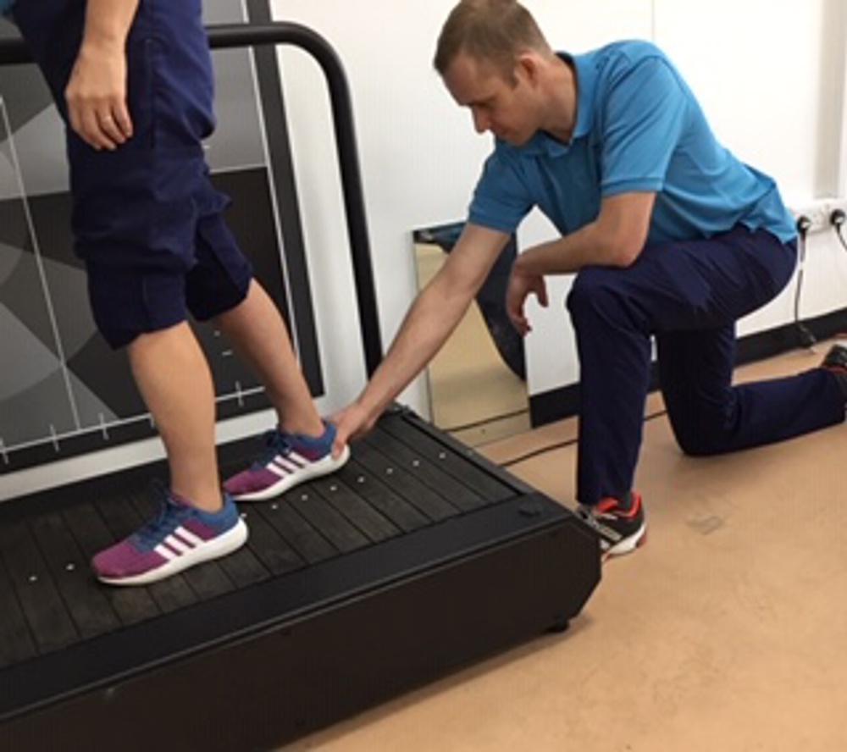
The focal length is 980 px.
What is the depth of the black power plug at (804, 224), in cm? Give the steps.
Opposite edges: (804, 213), (804, 237)
Actual size ≈ 6.3 cm
Size in the image = 237 − 213 = 24 px
Depth = focal length × actual size / size in the image = 980 × 6.3 / 24 = 257.2 cm
